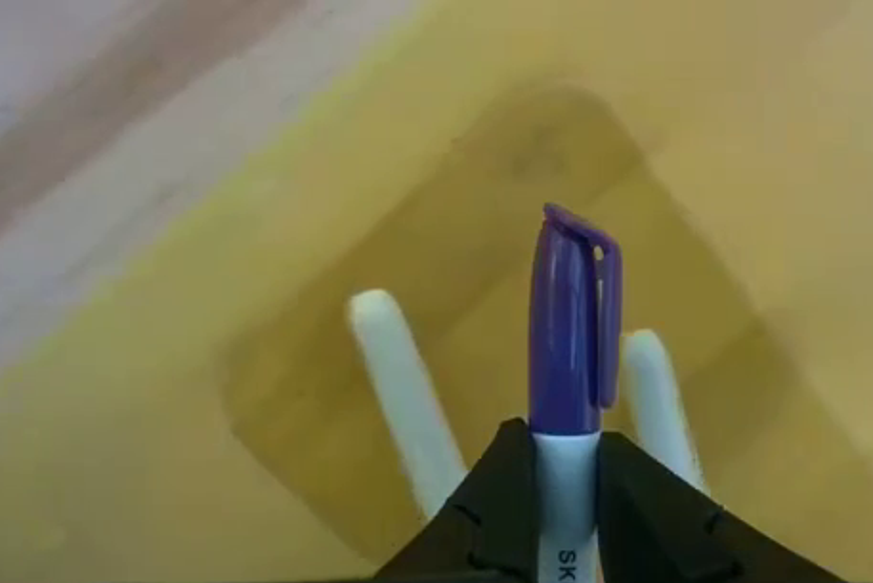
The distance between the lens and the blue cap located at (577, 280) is 10.2 centimetres.
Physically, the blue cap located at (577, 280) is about 3.6 centimetres in length.
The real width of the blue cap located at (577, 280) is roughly 1.5 centimetres.
